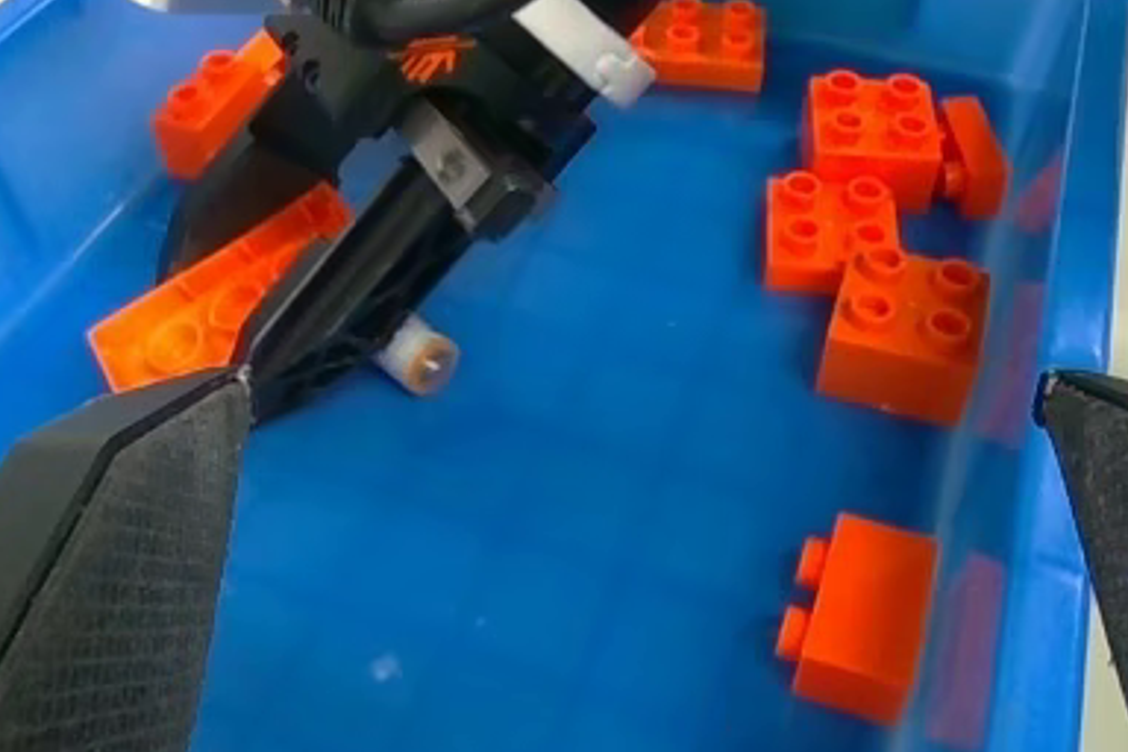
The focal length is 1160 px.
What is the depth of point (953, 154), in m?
0.276
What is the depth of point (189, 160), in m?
0.296
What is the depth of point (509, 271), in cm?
27.6
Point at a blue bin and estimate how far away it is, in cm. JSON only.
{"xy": [506, 588], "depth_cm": 21.8}
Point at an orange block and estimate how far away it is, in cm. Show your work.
Pixel: (853, 647)
Opposite edges: (834, 706), (881, 527)
Size in pixels = √((881 − 834)² + (706 − 527)²) = 185 px
Actual size ≈ 3.1 cm
Distance = focal length × actual size ÷ size in pixels = 1160 × 3.1 ÷ 185 = 19.4 cm
